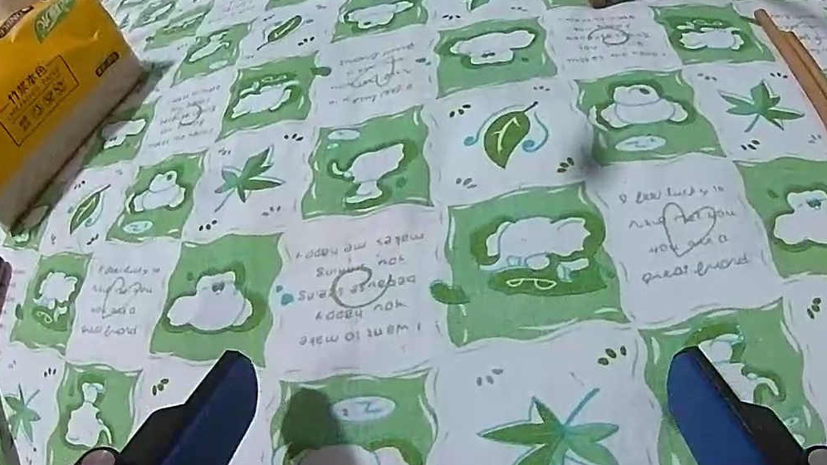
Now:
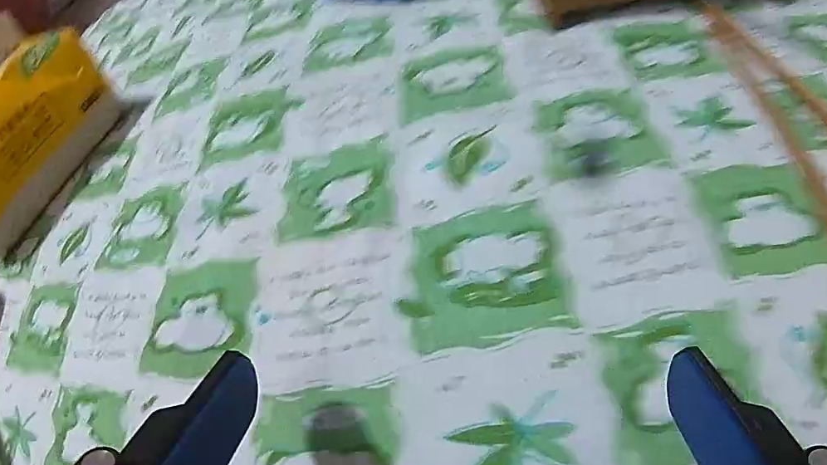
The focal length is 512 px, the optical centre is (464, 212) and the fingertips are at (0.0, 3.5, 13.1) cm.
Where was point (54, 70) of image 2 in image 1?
[69, 32]
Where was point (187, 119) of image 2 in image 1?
[207, 85]
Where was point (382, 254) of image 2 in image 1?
[416, 234]
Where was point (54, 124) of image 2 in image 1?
[67, 88]
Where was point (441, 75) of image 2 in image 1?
[479, 47]
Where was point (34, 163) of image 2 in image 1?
[46, 127]
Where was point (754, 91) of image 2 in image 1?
[802, 82]
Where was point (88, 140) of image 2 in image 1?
[103, 105]
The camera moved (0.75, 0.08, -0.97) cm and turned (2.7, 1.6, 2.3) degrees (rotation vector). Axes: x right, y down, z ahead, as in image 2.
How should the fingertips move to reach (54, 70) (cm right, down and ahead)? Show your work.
Same point in image 1: (69, 32)
Lens distortion: too large to triangulate
Depth by eye ≈ 19.7 cm
Right of the camera ≈ -21.6 cm
Down from the camera ≈ -7.5 cm
Offset = (right, down, depth) - fingertips = (-21.6, -7.5, 19.7) - (0.0, 3.5, 13.1) = (-21.6, -11.0, 6.6) cm
Would closing now pinch that exact spot? no
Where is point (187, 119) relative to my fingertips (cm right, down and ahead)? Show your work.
Same point in image 1: (207, 85)
Lens distortion: too large to triangulate
Depth by eye ≈ 22.7 cm
Right of the camera ≈ -13.9 cm
Down from the camera ≈ -4.7 cm
Offset = (right, down, depth) - fingertips = (-13.9, -4.7, 22.7) - (0.0, 3.5, 13.1) = (-13.9, -8.2, 9.6) cm
Would closing now pinch that exact spot? no
